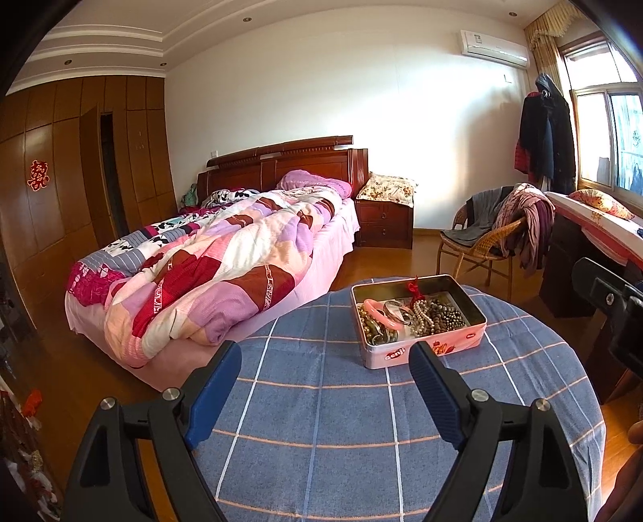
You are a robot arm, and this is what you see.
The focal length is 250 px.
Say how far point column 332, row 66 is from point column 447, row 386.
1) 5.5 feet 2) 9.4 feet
2
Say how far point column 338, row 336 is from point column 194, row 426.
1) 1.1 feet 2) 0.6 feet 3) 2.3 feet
1
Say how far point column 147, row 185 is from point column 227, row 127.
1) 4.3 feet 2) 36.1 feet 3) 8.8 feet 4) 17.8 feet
1
